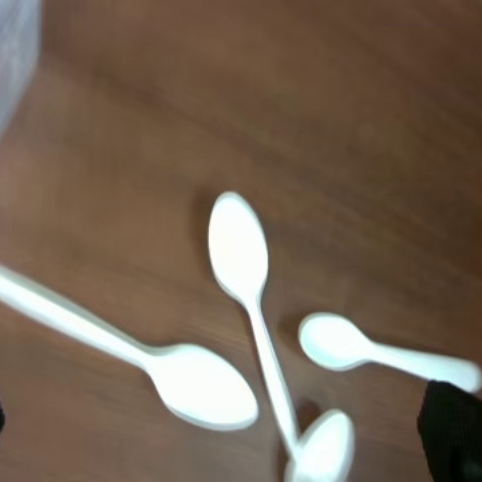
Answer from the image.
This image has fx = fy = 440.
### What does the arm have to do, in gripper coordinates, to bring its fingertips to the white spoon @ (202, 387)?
0.4 cm to the left, then 10.8 cm down, then 11.8 cm forward

